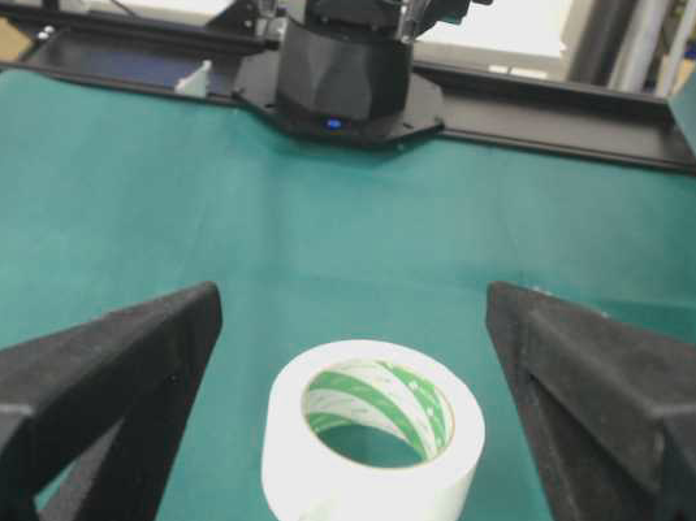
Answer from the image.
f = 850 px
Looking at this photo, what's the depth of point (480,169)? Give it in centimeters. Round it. Somewhere near 80 cm.
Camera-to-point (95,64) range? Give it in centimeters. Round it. I'd estimate 92 cm.
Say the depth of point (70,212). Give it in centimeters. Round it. That's 65 cm.
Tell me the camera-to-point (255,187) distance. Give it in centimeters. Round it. Around 72 cm.
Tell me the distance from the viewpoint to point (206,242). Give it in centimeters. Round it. 64 cm from the camera.
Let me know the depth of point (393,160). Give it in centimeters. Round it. That's 80 cm.
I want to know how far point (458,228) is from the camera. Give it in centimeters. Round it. Roughly 70 cm from the viewpoint.
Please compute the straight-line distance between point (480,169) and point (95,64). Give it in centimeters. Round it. Approximately 44 cm.
